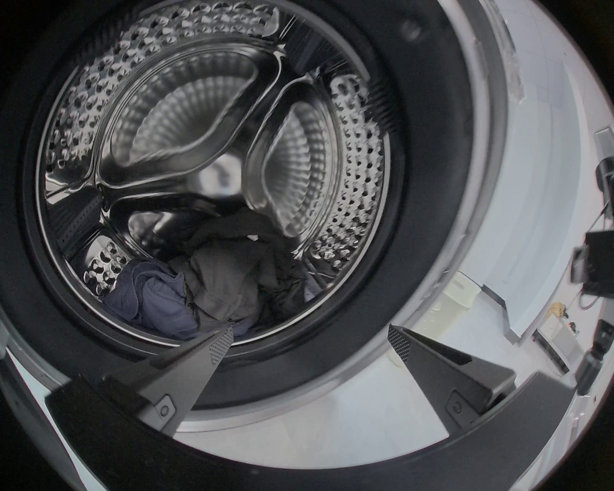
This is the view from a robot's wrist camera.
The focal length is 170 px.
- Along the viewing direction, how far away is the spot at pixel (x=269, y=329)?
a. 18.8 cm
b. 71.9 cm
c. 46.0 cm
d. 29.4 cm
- a. 18.8 cm
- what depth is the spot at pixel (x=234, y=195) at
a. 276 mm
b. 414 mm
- a. 276 mm
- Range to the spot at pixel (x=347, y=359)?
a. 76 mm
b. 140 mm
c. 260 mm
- b. 140 mm
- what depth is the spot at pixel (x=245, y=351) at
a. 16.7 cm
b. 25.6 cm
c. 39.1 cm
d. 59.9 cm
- a. 16.7 cm
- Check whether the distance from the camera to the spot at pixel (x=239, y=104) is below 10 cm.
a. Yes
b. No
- b. No
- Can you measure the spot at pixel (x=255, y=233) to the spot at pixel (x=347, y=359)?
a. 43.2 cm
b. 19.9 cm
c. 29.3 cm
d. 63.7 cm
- b. 19.9 cm
